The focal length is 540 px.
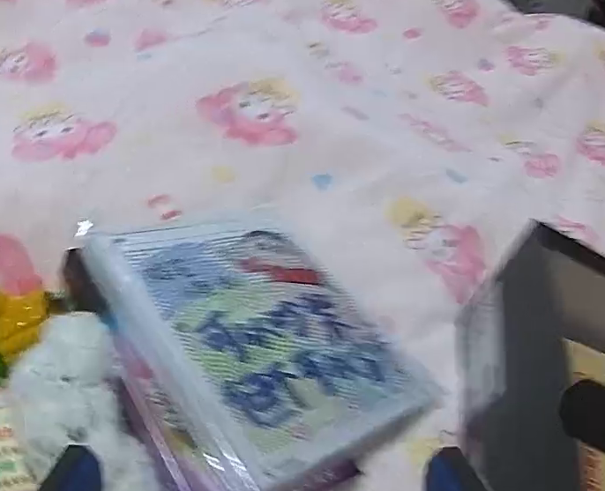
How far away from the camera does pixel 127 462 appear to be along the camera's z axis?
20.9 cm

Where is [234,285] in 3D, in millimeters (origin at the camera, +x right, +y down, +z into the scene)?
(-38, 22, 305)

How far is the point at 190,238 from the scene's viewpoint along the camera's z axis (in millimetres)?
319

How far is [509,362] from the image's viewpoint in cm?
32.2

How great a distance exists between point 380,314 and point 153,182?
0.617 feet

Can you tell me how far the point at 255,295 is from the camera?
305mm

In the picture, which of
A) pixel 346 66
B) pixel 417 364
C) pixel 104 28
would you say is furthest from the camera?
pixel 346 66

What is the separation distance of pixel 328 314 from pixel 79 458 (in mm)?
236

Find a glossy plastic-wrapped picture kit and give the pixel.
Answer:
[263, 354]

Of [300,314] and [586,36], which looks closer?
[300,314]

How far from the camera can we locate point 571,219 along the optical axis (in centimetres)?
58.6

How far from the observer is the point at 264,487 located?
0.220 meters

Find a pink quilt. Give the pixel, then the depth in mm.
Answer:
[263, 30], 596 mm

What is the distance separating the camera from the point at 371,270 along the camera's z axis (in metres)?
0.400

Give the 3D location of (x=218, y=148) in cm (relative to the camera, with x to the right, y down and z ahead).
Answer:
(-6.7, -7.9, 43.3)

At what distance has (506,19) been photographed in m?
0.837

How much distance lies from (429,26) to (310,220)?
1.720ft

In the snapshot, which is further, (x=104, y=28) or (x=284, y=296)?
(x=104, y=28)

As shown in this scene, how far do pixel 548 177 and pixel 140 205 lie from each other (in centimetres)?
51.0

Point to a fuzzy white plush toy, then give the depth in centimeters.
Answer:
(78, 389), 21.0 centimeters
